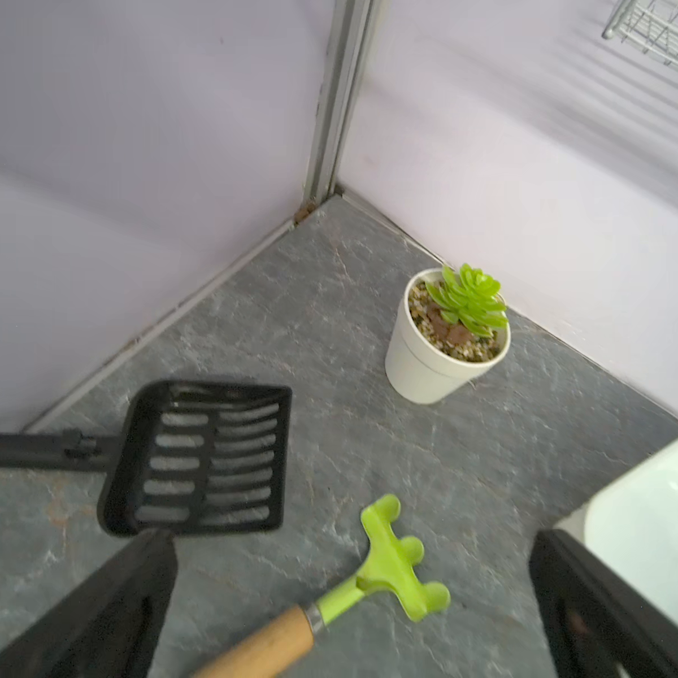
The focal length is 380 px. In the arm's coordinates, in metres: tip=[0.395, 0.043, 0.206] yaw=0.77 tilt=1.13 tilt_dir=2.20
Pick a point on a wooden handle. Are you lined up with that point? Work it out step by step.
Wooden handle: pixel (282, 641)
Spot straight below the gripper: (261, 602)
Offset right in the picture ≈ 0.012 m
Offset up in the picture ≈ -0.019 m
Picture right, in the arm's axes = (cos(yaw), sin(yaw)) = (cos(0.77), sin(0.77)) = (0.718, 0.696)
Picture up, in the arm's axes = (-sin(yaw), cos(yaw)) = (-0.696, 0.718)
Move = offset right · picture right + offset up · picture up = 0.012 · (0.718, 0.696) + (-0.019) · (-0.696, 0.718) = (0.022, -0.005) m
Goal = tip + move = (0.395, 0.043) + (0.022, -0.005) = (0.417, 0.038) m
Length of the move = √(0.022² + (-0.005)²) = 0.023 m
Lined up (within 0.02 m)? 0.023 ≥ 0.02, so no
